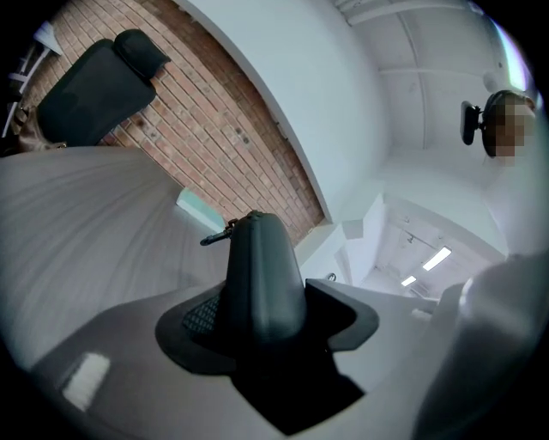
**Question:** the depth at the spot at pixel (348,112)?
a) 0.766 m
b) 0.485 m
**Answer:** a) 0.766 m

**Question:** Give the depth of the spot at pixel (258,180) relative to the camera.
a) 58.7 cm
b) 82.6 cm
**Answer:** b) 82.6 cm

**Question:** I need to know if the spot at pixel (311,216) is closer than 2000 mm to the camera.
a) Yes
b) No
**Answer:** a) Yes

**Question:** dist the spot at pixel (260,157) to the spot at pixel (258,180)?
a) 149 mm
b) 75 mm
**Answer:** a) 149 mm

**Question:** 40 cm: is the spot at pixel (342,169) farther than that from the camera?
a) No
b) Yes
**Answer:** b) Yes

